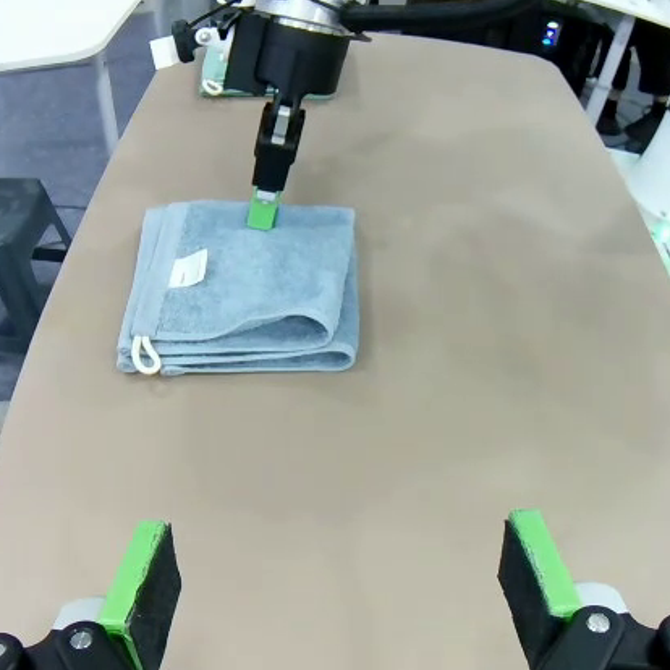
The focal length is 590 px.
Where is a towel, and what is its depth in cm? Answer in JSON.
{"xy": [269, 306], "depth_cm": 44.8}
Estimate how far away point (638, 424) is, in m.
0.438
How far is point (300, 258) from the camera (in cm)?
48.3
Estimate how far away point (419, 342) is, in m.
0.468
